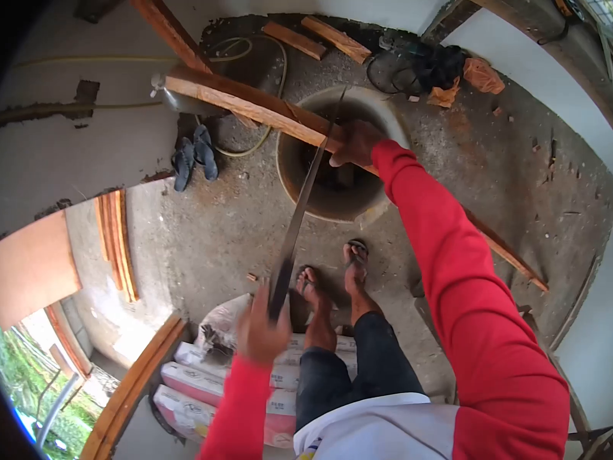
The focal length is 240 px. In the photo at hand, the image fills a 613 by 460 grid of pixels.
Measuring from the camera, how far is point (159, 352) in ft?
2.883

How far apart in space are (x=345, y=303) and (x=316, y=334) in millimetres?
328

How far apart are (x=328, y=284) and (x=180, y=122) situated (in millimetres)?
979

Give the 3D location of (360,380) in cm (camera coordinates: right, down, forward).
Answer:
(12.5, 37.3, 48.6)

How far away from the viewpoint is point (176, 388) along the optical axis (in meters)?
0.749

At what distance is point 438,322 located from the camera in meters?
0.231

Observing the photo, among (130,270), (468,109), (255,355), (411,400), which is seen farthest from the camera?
(130,270)

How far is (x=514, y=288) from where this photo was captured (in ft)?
3.092

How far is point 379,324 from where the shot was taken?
61.6cm

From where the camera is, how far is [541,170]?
0.737 meters

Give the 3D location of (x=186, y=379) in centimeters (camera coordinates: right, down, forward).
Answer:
(-56.3, 66.2, 80.6)

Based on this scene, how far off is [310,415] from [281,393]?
26.4cm

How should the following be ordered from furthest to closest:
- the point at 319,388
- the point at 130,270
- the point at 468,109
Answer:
1. the point at 130,270
2. the point at 468,109
3. the point at 319,388

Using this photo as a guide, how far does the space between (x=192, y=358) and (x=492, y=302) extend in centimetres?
124.7

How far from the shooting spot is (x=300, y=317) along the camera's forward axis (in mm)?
1086

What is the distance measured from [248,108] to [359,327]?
650 mm

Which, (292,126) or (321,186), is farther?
(321,186)

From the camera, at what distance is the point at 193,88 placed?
1.044ft

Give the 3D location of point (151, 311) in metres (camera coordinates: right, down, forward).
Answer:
(-1.069, 0.543, 1.287)

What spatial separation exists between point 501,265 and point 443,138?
77.7 cm

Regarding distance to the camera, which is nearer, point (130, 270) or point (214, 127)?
point (214, 127)

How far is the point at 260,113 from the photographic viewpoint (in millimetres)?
356

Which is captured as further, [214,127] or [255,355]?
[214,127]
